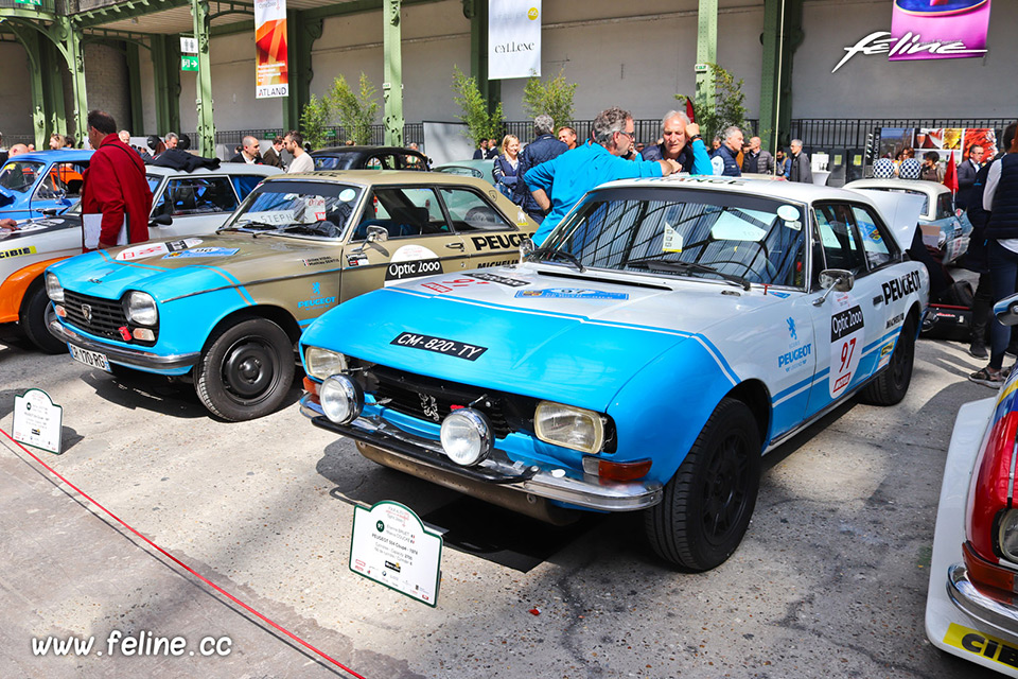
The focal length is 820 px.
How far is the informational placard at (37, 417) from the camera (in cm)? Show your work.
Edges: (37, 388), (37, 448)
True span ≈ 35.5 cm
Span in the image = 448 − 388 = 60 px
Distance from the camera = focal length × true span / span in the image = 820 × 35.5 / 60 = 485.2 cm
